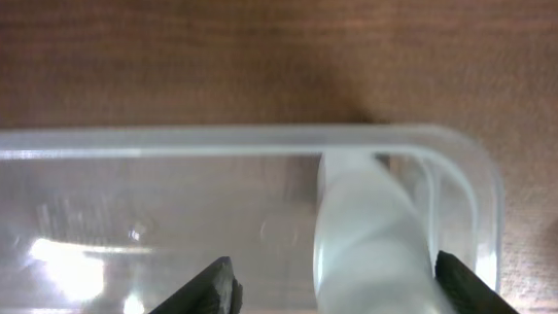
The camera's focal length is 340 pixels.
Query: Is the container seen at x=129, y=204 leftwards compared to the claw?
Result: yep
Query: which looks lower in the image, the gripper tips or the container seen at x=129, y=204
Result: the gripper tips
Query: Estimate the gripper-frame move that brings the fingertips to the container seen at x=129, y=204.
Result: 113 mm to the left / 37 mm down / 92 mm forward
